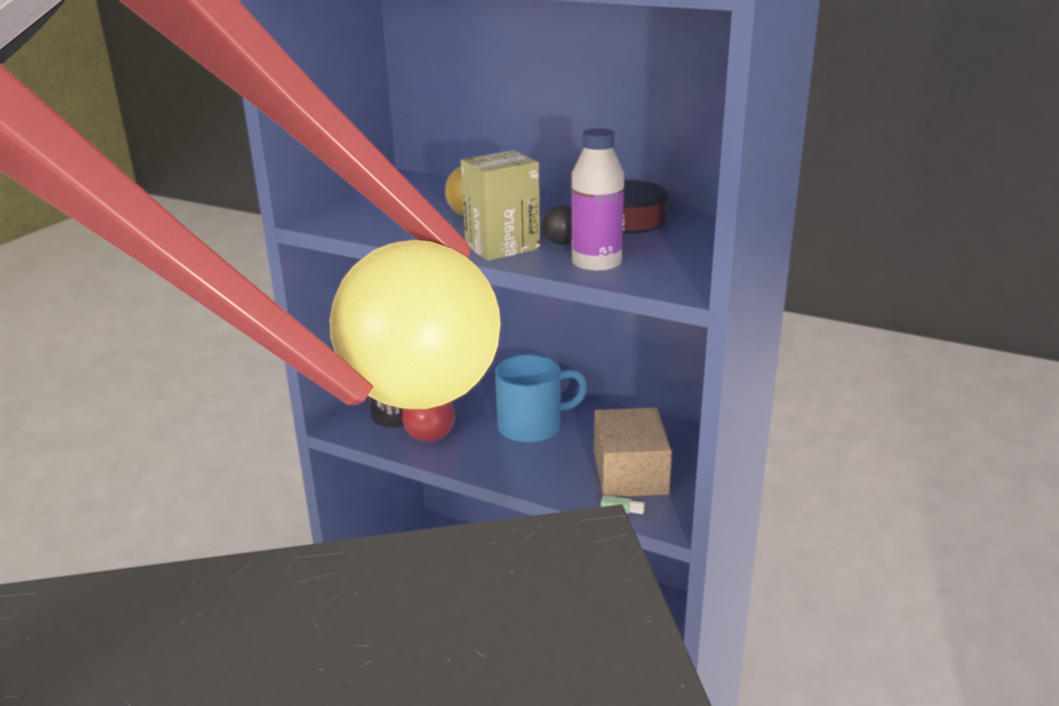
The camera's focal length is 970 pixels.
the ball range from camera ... 0.226 m
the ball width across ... 0.038 m
